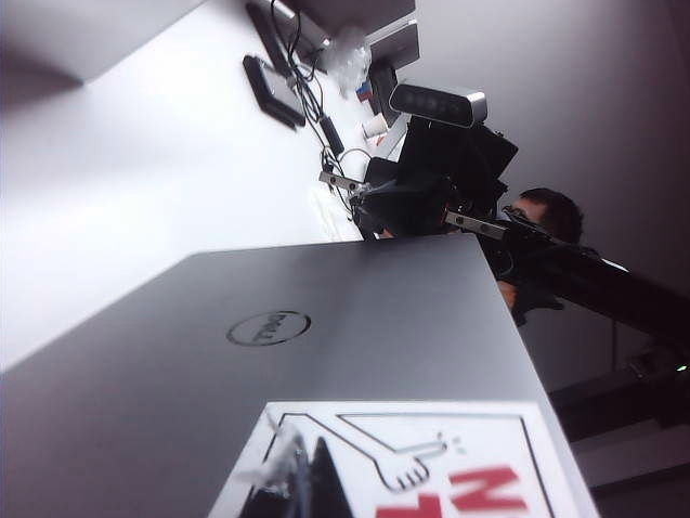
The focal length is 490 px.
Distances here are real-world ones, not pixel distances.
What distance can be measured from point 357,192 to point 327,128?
2.399 ft

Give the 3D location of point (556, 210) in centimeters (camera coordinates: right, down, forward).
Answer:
(50.3, -11.5, 116.6)

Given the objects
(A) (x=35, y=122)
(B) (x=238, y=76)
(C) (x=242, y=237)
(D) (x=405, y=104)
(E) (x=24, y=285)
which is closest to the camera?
(E) (x=24, y=285)

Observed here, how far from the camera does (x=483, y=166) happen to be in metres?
0.458

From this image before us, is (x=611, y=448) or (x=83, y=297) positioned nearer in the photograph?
(x=83, y=297)

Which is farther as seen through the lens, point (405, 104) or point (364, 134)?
point (364, 134)

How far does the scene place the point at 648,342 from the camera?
0.512 m

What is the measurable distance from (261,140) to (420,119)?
354 millimetres

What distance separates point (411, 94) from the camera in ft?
1.262

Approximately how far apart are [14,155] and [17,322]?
10.4 cm

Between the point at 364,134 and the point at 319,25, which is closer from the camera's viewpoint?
the point at 319,25

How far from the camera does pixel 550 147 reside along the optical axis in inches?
98.81

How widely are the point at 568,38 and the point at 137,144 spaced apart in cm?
248.9

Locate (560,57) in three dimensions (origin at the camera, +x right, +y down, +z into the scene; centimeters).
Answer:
(104.4, -97.3, 237.6)

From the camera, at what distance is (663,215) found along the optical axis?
8.443 ft

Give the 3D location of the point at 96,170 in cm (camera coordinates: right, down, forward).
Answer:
(-17.6, -6.3, 35.5)

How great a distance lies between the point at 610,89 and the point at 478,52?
2.221ft

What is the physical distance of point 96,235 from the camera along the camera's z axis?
1.076ft

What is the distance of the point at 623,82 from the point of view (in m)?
2.393

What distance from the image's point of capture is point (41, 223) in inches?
11.38

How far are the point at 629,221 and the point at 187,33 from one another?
2.613m

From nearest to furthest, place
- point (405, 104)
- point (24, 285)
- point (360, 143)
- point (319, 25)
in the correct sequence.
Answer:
point (24, 285)
point (405, 104)
point (319, 25)
point (360, 143)

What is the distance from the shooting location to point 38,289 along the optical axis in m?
0.269
